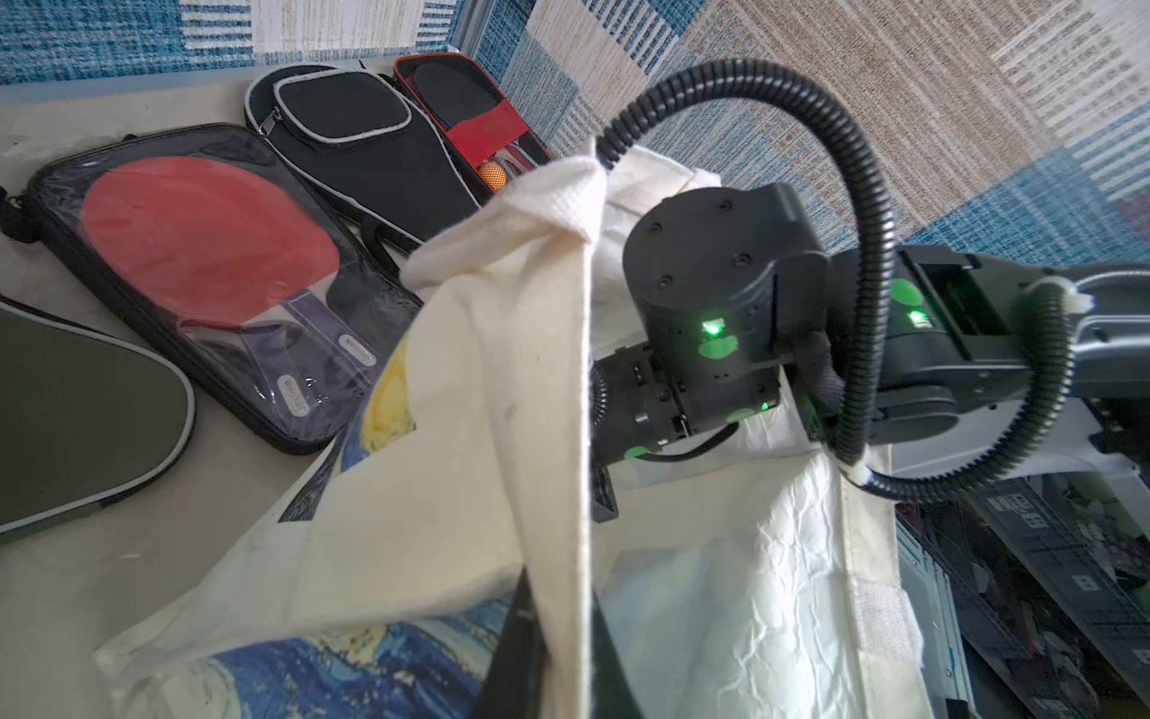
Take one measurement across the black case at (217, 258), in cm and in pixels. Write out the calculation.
Physical span ~ 19.0 cm
Edge pixels: (150, 343), (290, 168)
Span in pixels = sqrt((290 - 150)**2 + (343 - 168)**2) = 224 px
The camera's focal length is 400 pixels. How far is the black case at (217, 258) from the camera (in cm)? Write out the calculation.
Distance from the camera = focal length * physical span / span in pixels = 400 * 19.0 / 224 = 33.9 cm
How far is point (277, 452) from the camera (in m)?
0.305
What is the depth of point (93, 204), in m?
0.288
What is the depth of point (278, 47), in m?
0.485
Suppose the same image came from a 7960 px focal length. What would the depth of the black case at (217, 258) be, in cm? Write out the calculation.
Distance from the camera = focal length * physical span / span in pixels = 7960 * 19.0 / 224 = 675.2 cm
